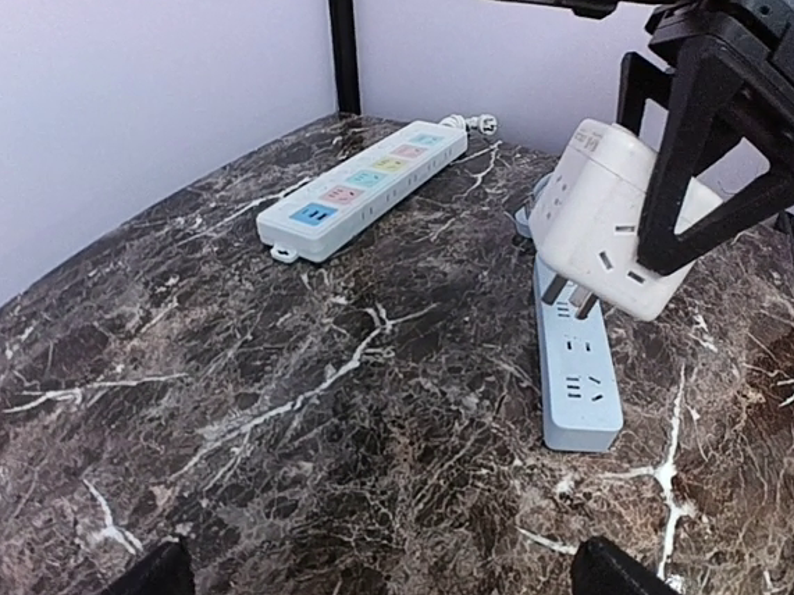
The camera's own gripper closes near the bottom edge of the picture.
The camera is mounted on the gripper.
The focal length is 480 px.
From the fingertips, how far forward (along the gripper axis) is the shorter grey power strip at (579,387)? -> 16.2 centimetres
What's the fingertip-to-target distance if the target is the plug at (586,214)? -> 12.9 centimetres
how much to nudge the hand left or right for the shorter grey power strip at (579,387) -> 11.5 centimetres right
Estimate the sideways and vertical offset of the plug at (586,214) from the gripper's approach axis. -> 6.9 centimetres right, then 5.9 centimetres up
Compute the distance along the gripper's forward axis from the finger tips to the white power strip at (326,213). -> 36.2 centimetres
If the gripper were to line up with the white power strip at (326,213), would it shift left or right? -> left
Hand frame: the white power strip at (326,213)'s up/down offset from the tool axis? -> 0.4 centimetres up
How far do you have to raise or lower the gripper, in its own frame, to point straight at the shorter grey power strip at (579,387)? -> 5.6 centimetres down
